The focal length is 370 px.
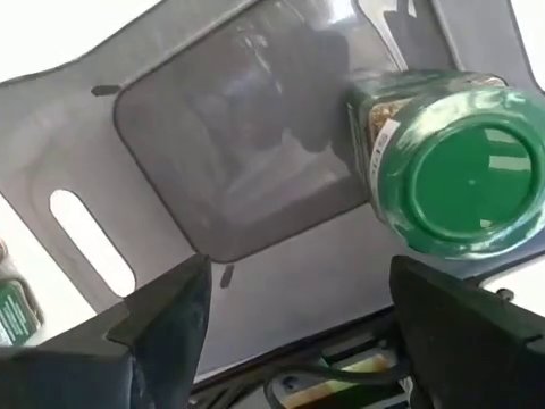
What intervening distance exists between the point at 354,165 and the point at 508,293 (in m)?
0.111

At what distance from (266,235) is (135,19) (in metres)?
0.137

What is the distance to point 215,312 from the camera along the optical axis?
24.6cm

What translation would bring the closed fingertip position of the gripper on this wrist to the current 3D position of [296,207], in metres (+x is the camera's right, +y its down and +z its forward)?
(0.005, -0.017, 0.106)

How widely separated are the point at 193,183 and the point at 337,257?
0.097 metres

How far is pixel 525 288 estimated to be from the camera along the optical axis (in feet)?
0.663

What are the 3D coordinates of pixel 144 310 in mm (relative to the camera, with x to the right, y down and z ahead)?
(-24, 20, 69)

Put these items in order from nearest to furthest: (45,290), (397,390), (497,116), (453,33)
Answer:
1. (497,116)
2. (453,33)
3. (397,390)
4. (45,290)

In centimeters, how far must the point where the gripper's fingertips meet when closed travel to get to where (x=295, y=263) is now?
11.9

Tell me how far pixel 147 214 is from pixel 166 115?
6.3 centimetres

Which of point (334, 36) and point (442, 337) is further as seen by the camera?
point (334, 36)

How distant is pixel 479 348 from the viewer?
68mm

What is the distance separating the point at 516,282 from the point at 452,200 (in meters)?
0.155

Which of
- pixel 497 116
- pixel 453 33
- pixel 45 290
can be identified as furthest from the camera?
pixel 45 290

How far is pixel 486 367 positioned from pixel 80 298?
259 mm

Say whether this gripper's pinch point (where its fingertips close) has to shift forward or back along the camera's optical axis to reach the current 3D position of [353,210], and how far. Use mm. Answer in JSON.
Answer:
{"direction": "forward", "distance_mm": 103}

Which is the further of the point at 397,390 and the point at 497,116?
the point at 397,390

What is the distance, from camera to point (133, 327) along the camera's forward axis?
0.062m

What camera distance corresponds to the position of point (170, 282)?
83 mm

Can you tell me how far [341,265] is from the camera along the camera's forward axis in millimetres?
225

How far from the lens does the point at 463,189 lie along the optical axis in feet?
0.276

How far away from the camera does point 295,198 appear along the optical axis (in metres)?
0.213

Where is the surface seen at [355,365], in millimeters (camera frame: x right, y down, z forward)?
(52, 101, 230)

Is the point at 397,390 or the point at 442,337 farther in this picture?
the point at 397,390

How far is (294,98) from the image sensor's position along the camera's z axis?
0.634 ft

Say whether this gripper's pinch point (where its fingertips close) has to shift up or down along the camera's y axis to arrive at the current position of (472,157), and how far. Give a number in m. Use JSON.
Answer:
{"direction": "up", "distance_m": 0.029}

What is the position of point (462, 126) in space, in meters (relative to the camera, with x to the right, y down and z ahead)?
(0.041, -0.017, 0.080)
